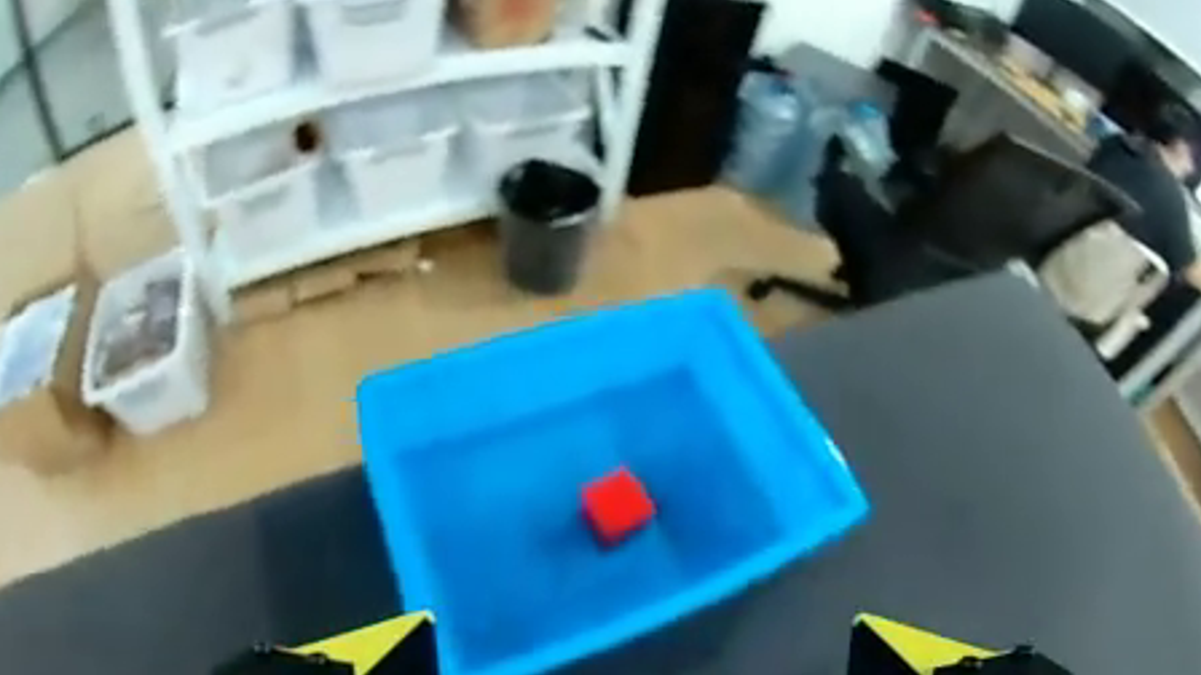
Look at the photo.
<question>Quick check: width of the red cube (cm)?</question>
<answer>3.5</answer>
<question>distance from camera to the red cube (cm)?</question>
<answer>30.0</answer>
